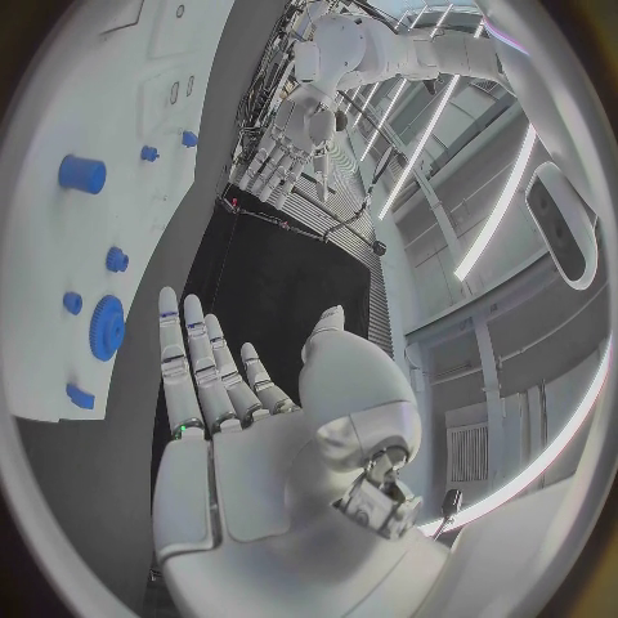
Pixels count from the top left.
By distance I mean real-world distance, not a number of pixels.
How far off is point x=426, y=156 from point x=443, y=243? Around 1.51 m
How far is point x=443, y=243 from me, looking through this camera? Around 2.30 m
Please report the distance between the lens and point x=439, y=296. Around 2.27 m
Of point x=426, y=156 and point x=410, y=330, is the latter farther from the camera? Answer yes or no. No
Which is nearer to us in this shot, point x=170, y=280 or point x=397, y=348? Point x=170, y=280
Tell me the distance from the viewpoint to point x=160, y=202. Around 0.19 m
If I drew a straight line from point x=397, y=348 to point x=170, y=280, how long would it be? Around 1.99 m
